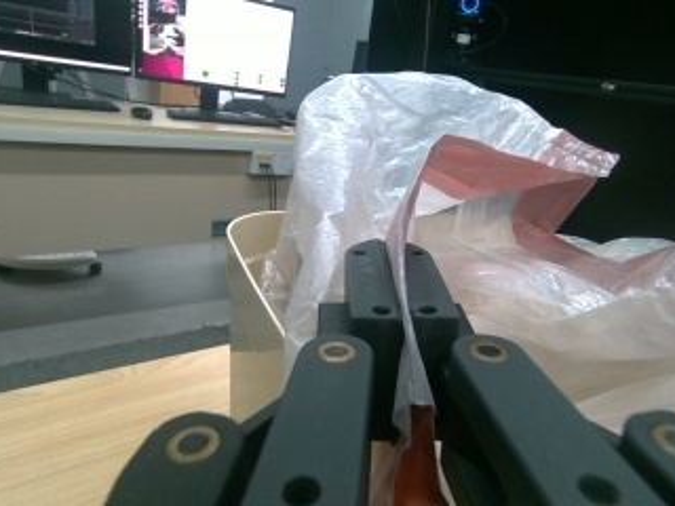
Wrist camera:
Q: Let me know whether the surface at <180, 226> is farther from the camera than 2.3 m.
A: No
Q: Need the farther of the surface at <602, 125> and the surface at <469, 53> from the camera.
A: The surface at <469, 53> is further.
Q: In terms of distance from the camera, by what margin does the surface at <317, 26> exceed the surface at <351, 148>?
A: It's 4.5 m deeper.
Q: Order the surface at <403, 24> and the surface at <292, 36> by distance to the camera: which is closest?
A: The nearer one is the surface at <403, 24>.
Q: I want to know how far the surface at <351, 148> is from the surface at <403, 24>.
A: Close to 1.4 m.
